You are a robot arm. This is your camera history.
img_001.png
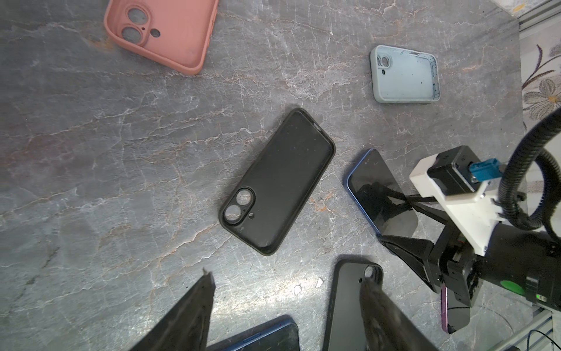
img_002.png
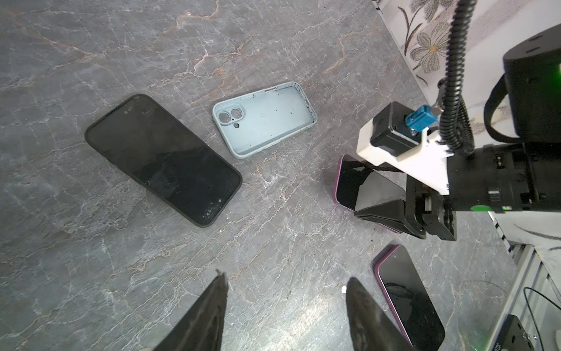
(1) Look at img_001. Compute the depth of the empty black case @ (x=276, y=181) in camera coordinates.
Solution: Around 22.1 cm.
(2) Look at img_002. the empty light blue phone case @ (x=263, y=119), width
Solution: Around 7.8 cm.
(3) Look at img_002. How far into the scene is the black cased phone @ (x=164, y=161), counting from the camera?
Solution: Around 21.2 cm.
